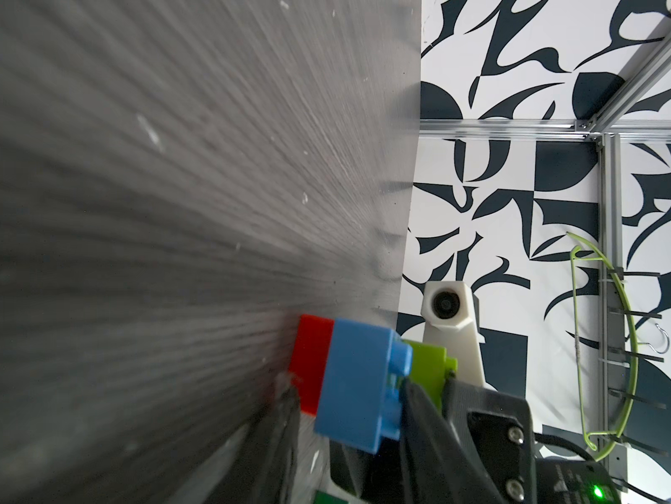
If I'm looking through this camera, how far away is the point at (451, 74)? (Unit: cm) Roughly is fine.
60 centimeters.

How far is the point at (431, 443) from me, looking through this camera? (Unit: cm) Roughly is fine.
7 centimeters.

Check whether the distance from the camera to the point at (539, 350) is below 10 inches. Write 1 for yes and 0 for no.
0

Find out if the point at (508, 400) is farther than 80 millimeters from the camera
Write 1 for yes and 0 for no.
1

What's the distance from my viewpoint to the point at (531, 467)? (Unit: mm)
120 millimeters.

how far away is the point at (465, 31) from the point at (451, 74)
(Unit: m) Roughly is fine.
0.10 meters.

